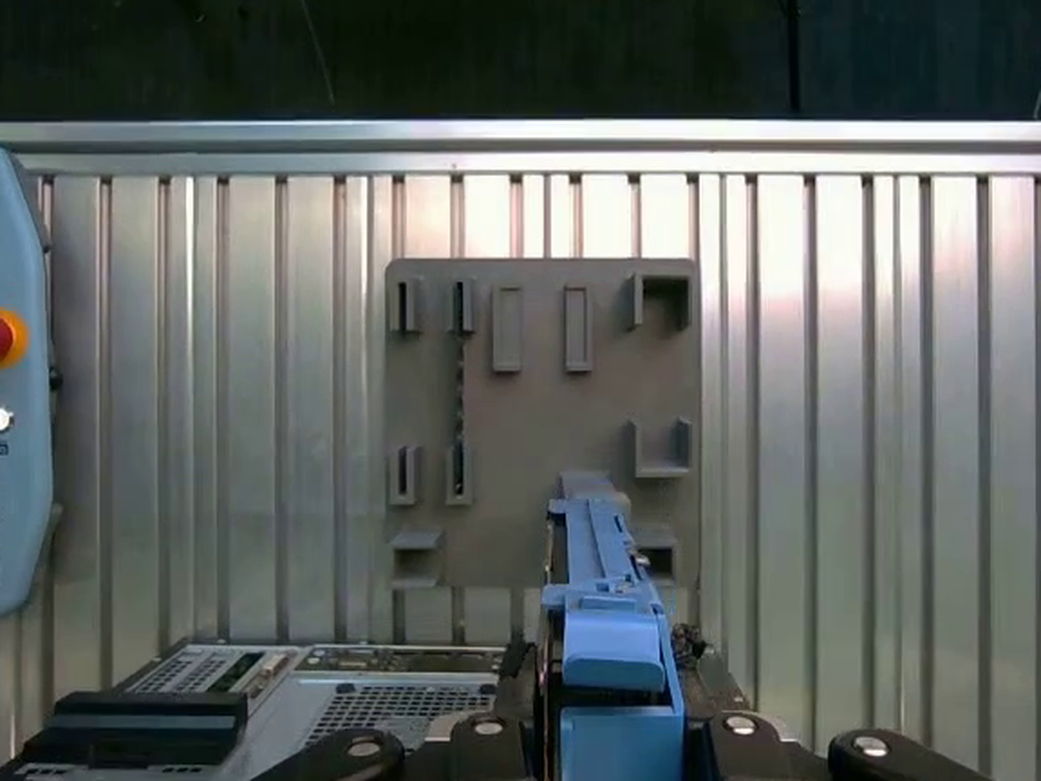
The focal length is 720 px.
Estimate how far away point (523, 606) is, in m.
0.48
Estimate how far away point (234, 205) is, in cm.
47.7
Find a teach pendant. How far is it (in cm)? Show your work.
Location: (13, 460)
Endpoints: (15, 159), (15, 610)
Size in the image = 610 − 159 = 451 px
Physical size ≈ 28.1 cm
Distance from the camera = focal length × physical size / size in the image = 720 × 28.1 / 451 = 44.9 cm
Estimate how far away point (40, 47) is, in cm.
129.4
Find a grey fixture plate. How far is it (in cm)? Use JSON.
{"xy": [539, 425], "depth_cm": 46.9}
